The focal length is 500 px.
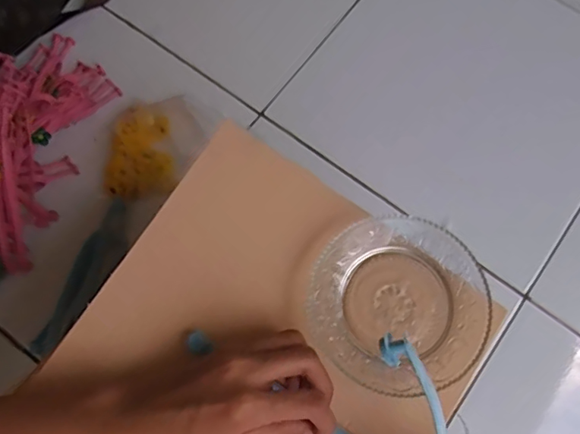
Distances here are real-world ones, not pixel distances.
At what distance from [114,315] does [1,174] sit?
12.99 inches

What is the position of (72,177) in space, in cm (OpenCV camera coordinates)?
(-27.2, -5.0, 62.2)

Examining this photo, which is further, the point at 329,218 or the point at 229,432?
the point at 329,218

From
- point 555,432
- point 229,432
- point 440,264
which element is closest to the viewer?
point 229,432

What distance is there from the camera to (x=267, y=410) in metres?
0.271

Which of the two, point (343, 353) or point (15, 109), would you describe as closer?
point (343, 353)

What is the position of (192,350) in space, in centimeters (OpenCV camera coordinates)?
(-6.2, 8.5, 31.9)

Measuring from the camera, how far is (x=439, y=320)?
1.085 feet

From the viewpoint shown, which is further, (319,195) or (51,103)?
(51,103)

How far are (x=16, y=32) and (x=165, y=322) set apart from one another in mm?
473

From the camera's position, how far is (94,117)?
638 millimetres

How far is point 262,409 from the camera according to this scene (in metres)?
0.271

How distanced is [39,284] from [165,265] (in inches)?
13.10

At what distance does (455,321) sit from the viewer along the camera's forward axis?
0.328m

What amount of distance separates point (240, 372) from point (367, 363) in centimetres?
9.0

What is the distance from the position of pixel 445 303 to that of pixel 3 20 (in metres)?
0.579

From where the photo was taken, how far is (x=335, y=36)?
69.3cm

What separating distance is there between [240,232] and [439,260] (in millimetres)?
139

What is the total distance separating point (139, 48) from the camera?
65.0 centimetres

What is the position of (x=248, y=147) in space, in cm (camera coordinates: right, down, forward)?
(-3.0, -5.1, 36.3)

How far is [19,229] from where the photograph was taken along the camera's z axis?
58.9 cm

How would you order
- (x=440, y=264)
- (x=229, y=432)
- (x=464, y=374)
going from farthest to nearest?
(x=440, y=264) → (x=464, y=374) → (x=229, y=432)

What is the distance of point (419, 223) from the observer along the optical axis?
1.120 ft
